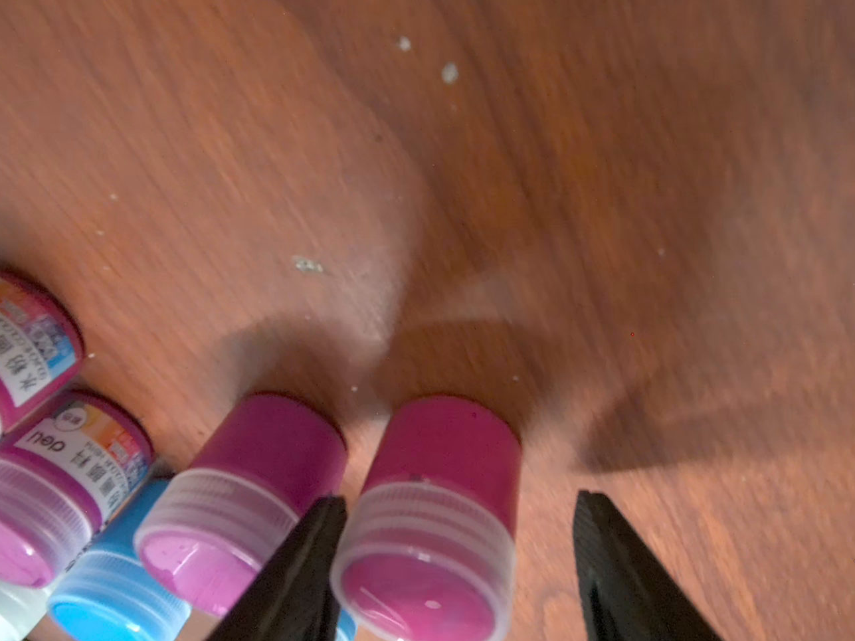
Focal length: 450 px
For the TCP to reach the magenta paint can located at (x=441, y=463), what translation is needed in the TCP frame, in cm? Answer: 0.5cm to the left, 2.2cm up, 0.4cm back
